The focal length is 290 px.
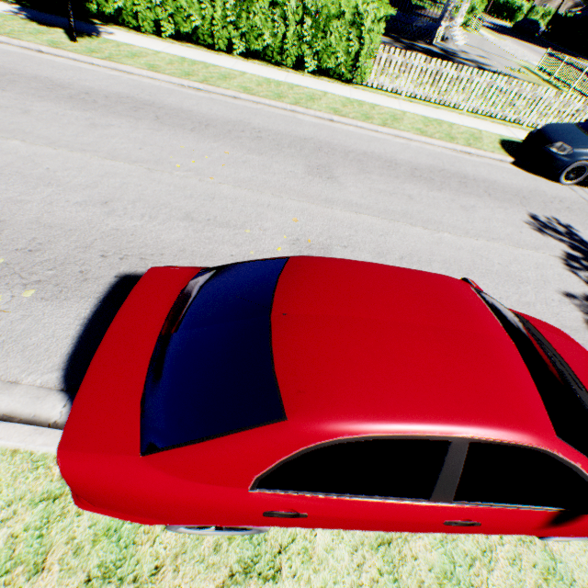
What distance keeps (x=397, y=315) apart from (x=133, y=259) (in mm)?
3565

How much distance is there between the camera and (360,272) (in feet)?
7.31

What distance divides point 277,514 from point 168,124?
297 inches

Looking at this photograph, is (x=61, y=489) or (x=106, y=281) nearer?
(x=61, y=489)

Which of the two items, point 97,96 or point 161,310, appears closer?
point 161,310

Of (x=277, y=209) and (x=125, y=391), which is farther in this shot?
(x=277, y=209)

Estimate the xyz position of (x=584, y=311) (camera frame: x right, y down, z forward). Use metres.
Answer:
(4.93, 0.30, 4.98)

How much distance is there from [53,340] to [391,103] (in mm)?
11663

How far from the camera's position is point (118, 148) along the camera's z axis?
561cm

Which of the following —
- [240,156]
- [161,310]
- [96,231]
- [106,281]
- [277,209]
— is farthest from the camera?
[240,156]

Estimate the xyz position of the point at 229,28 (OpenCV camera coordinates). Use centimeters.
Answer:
(-220, -902, 1001)

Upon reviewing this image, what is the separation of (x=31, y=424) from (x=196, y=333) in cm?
205

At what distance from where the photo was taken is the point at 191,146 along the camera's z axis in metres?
6.14

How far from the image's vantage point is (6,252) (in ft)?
12.2

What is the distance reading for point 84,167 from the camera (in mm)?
5051

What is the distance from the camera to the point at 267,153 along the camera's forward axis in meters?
6.53

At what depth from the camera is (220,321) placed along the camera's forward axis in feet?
6.38

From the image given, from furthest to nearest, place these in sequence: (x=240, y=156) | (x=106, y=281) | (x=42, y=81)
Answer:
(x=42, y=81), (x=240, y=156), (x=106, y=281)

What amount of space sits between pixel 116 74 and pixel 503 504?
11.1m

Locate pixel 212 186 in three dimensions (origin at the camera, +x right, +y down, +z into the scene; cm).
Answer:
(-148, -195, 536)

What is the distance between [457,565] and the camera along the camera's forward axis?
243 cm

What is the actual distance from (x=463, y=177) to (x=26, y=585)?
9.69 m

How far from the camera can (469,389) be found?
1.68 m
